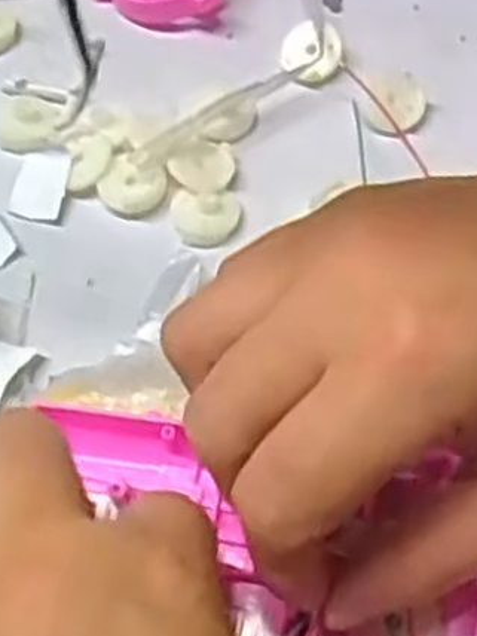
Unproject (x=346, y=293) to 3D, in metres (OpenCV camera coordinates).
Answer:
(0.021, -0.005, 0.204)

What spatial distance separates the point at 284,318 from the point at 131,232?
0.148 m

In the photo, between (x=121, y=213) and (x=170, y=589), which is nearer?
(x=170, y=589)

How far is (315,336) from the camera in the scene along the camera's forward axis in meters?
0.207

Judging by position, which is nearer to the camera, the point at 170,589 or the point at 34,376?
the point at 170,589

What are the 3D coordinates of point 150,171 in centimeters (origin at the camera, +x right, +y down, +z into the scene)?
(-3.0, -5.0, 35.2)

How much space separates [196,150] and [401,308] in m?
0.180

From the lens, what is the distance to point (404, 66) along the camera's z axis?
14.88 inches

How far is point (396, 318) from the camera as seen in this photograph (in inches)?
7.62

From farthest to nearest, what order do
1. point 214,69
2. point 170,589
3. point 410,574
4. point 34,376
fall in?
point 214,69 → point 34,376 → point 410,574 → point 170,589

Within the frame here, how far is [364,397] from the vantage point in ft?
0.640

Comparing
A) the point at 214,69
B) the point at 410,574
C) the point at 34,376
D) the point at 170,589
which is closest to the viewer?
the point at 170,589

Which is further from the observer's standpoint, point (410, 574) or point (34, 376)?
point (34, 376)

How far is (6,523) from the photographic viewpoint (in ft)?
0.650

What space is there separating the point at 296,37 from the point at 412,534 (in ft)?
0.711

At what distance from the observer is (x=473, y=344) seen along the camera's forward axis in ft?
0.635

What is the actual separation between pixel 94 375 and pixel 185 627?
135mm

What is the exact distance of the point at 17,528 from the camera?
0.197m

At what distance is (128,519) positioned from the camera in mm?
203

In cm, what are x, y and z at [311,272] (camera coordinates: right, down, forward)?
(1.5, -0.9, 21.6)

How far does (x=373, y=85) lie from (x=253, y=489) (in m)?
0.203

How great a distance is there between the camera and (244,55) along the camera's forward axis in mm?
387

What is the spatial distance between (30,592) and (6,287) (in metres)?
0.175
